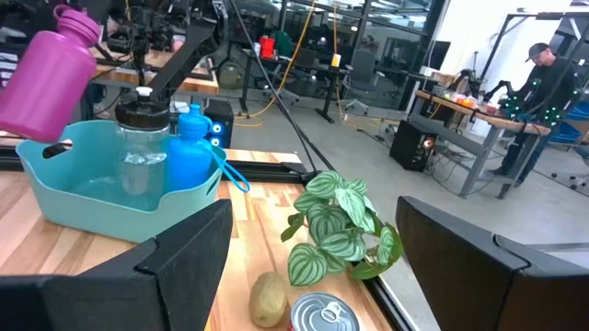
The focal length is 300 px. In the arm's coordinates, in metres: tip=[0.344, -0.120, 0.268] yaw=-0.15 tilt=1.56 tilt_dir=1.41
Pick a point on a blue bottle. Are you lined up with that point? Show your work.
Blue bottle: pixel (189, 155)
Going straight down, the gripper lands: below the picture
Offset right in the picture ~ -0.153 m
Offset up in the picture ~ 0.348 m
Picture right, in the arm's axes = (cos(yaw), sin(yaw)) = (cos(-0.15), sin(-0.15)) = (0.989, -0.149)
Picture up, in the arm's axes = (-sin(yaw), cos(yaw)) = (0.149, 0.989)
Move = offset right * picture right + offset up * picture up = -0.153 * (0.989, -0.149) + 0.348 * (0.149, 0.989) = (-0.099, 0.367) m
Goal = tip + move = (0.344, -0.120) + (-0.099, 0.367) = (0.245, 0.247) m
Distance to move = sqrt((-0.099)**2 + 0.367**2) = 0.380 m
Lined up (within 0.02 m)? 0.380 >= 0.02, so no
